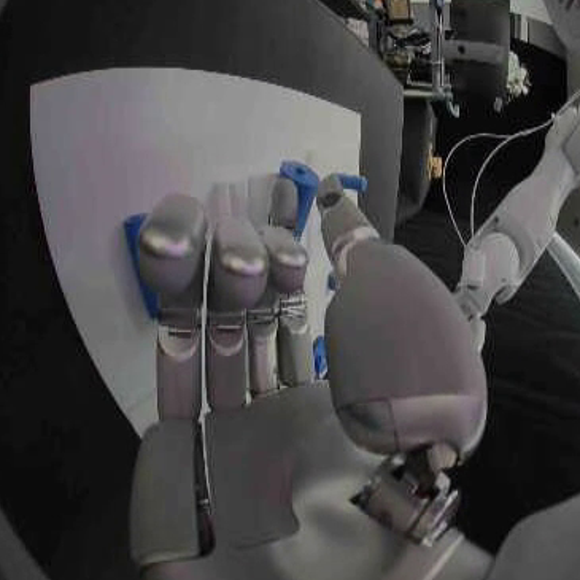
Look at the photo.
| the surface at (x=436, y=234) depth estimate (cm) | 202.6 |
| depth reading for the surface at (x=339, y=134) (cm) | 25.4 |
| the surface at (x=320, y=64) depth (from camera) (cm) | 19.2 |
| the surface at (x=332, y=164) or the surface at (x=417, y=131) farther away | surface at (x=417, y=131) |
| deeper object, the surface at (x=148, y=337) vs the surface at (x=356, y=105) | surface at (x=356, y=105) |
